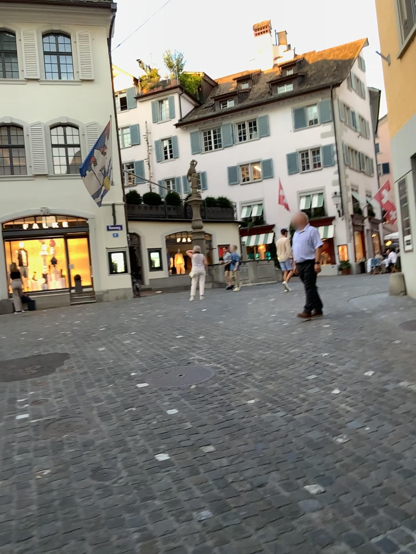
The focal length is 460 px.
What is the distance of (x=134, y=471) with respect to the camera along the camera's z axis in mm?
2758

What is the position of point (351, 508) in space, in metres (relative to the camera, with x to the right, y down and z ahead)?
(0.72, 1.19, 2.31)

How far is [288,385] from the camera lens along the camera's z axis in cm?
414

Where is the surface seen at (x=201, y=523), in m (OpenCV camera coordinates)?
(-0.03, 1.23, 2.25)

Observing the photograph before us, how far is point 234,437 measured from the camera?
10.4 feet

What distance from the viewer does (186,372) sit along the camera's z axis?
4789 mm

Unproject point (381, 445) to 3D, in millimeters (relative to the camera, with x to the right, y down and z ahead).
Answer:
(1099, 1104, 2916)

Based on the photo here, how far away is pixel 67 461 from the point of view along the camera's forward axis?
2936 millimetres

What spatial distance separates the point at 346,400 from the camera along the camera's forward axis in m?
3.69

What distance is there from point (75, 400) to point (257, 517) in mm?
2318

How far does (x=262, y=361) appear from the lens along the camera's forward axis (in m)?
4.96

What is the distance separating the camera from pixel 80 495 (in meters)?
2.53

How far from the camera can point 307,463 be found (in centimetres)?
276

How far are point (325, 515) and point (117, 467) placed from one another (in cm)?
125
